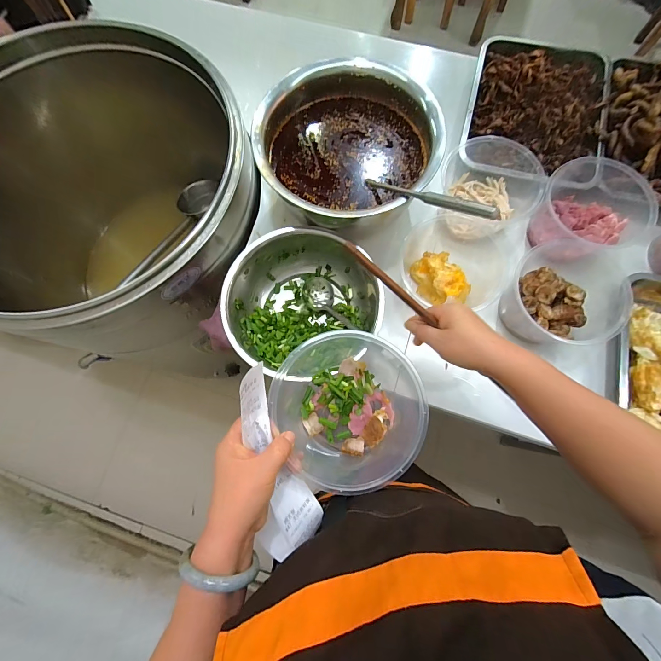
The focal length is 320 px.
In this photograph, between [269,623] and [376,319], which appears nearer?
[269,623]

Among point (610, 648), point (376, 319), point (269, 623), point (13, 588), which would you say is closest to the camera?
point (610, 648)

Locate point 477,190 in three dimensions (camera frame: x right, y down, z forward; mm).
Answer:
(286, -272, 626)

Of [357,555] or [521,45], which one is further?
[521,45]

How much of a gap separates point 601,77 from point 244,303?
2.825 feet

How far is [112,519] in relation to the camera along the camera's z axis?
1.257 metres

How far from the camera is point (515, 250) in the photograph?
62.6cm

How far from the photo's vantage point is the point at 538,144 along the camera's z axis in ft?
2.148

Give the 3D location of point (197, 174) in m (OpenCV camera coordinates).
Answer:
(-0.436, -0.513, 1.058)

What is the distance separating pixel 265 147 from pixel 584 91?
26.21 inches

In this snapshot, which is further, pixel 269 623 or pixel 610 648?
pixel 269 623

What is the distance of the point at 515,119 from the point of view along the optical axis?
662mm

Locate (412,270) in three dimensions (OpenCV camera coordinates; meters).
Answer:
(0.155, -0.112, 0.608)

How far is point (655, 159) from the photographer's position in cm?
58.8

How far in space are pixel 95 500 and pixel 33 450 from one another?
0.377 metres

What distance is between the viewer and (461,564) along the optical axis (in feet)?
0.727

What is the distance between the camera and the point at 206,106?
0.954m

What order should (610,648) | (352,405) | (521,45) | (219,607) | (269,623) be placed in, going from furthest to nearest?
(521,45)
(352,405)
(219,607)
(269,623)
(610,648)

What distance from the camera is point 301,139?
0.579 metres

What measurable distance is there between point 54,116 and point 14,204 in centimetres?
22.8

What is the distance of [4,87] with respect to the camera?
2.246ft

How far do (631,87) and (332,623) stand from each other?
3.368 ft

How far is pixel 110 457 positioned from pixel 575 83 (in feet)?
6.102
